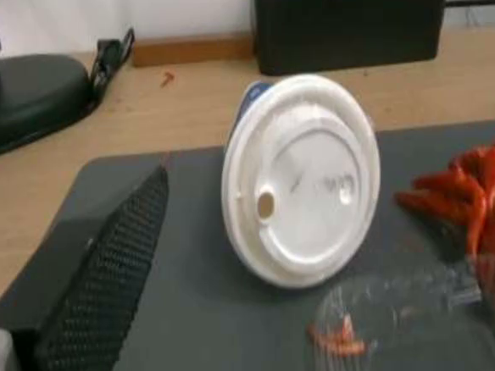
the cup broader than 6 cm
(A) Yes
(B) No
A
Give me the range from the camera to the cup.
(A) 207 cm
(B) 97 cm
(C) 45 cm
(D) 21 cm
D
